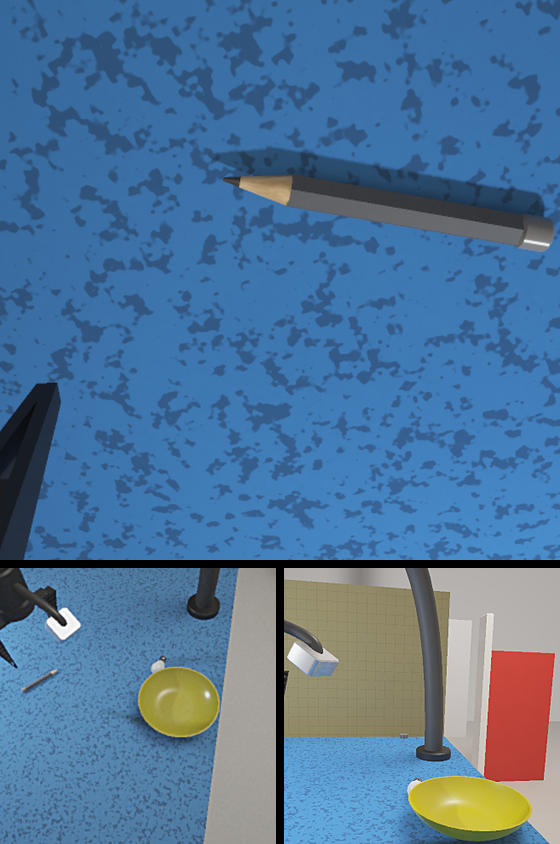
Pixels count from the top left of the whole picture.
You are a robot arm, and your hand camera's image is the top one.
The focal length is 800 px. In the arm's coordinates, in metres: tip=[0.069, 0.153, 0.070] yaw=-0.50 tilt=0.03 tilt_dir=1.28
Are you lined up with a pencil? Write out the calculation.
Pencil: at (403, 210)
Where the gripper would land: (323, 142)
Error right in the picture ≈ 0.023 m
Error up in the picture ≈ -0.017 m
Picture right, in the arm's axes = (cos(yaw), sin(yaw)) = (cos(-0.50), sin(-0.50)) = (0.878, -0.479)
Picture up, in the arm's axes = (-sin(yaw), cos(yaw)) = (0.479, 0.878)
Move = error right * picture right + error up * picture up = 0.023 * (0.878, -0.479) + (-0.017) * (0.479, 0.878) = (0.012, -0.026) m
Goal = tip + move = (0.069, 0.153) + (0.012, -0.026) = (0.081, 0.127) m
Distance to move = sqrt(0.012^2 + (-0.026)^2) = 0.029 m
Lined up (within 0.02 m)? 0.029 >= 0.02, so no
